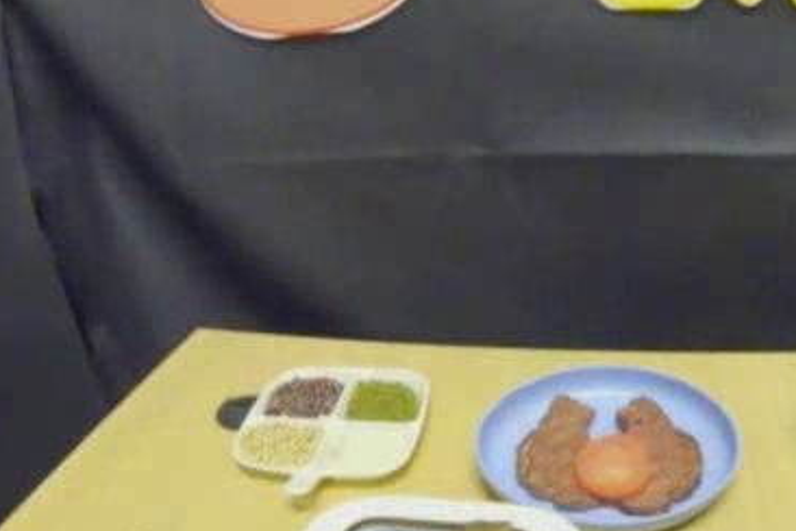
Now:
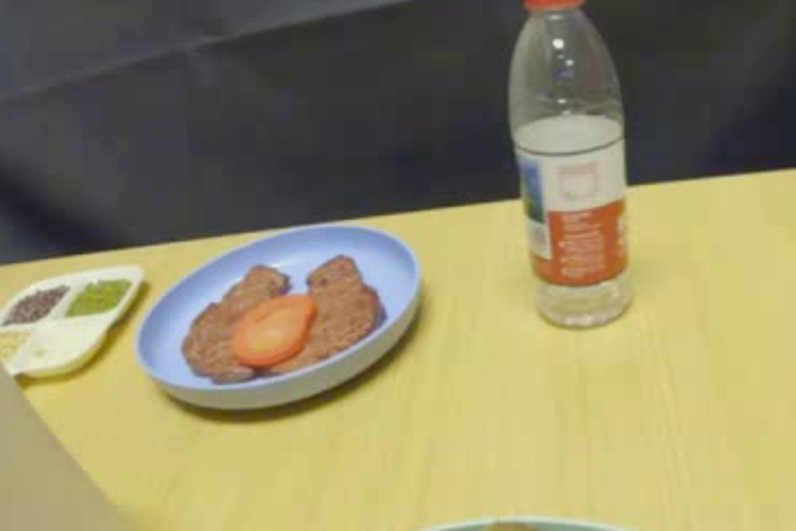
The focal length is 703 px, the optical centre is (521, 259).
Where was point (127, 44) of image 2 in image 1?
[396, 139]
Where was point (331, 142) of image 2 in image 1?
[586, 268]
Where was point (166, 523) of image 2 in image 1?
out of view
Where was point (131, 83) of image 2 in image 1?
[393, 178]
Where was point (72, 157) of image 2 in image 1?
[309, 237]
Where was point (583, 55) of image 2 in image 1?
out of view
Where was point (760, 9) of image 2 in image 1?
out of view
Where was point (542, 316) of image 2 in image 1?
out of view
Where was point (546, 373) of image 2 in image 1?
out of view
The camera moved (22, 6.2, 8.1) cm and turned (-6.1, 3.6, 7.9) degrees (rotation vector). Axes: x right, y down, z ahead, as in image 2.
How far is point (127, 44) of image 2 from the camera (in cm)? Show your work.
Match in image 1: (396, 139)
Lens distortion: too large to triangulate
Depth: about 64.2 cm
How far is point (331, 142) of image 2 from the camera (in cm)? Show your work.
Match in image 1: (586, 268)
Lens distortion: too large to triangulate
Depth: about 71.6 cm
